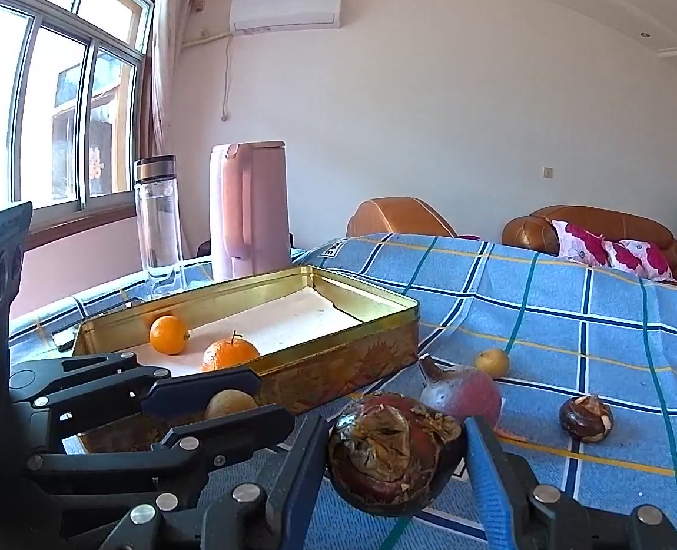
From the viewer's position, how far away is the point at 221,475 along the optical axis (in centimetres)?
17.8

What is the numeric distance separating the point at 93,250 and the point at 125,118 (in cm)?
101.5

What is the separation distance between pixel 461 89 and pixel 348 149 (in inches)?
38.86

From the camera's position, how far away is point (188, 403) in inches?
5.74

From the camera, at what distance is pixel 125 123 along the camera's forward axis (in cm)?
190.9

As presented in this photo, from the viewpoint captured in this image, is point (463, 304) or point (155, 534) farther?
point (463, 304)

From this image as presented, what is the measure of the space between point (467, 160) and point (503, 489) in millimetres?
2789

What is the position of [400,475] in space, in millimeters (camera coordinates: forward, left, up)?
(90, -16, -56)

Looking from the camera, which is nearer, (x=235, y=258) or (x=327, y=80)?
(x=235, y=258)

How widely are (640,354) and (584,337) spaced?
0.068 meters

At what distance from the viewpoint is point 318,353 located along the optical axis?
0.239 meters

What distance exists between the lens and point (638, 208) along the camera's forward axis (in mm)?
2551

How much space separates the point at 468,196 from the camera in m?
2.597

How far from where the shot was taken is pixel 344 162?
8.313ft

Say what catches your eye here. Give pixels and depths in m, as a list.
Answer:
- dark fruit (396, 464): 0.091 m

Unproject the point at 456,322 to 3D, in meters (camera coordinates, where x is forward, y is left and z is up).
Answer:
(0.386, -0.131, -0.052)

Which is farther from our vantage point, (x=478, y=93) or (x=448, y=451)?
(x=478, y=93)

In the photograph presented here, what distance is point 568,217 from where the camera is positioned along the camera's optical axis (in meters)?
2.392
